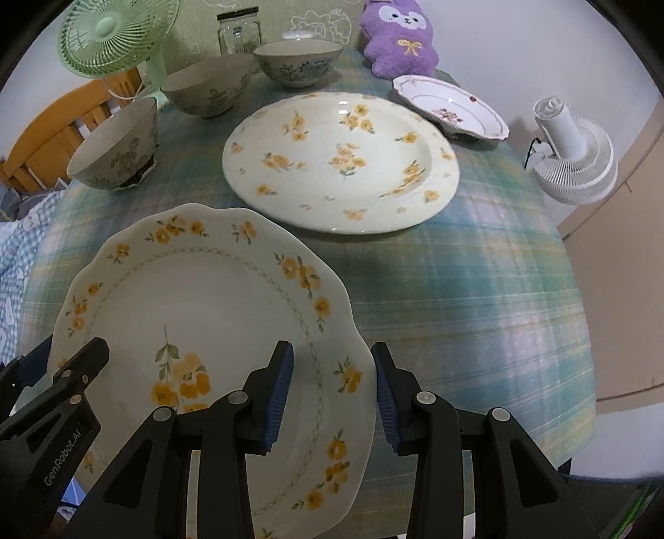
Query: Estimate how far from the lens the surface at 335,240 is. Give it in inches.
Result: 8
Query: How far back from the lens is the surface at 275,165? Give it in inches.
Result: 8
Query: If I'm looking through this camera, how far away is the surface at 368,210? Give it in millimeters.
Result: 161
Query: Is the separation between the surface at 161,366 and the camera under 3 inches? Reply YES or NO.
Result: NO
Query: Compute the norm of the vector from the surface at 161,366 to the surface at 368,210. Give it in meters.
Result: 0.17
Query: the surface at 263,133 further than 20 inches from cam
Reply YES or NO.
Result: NO
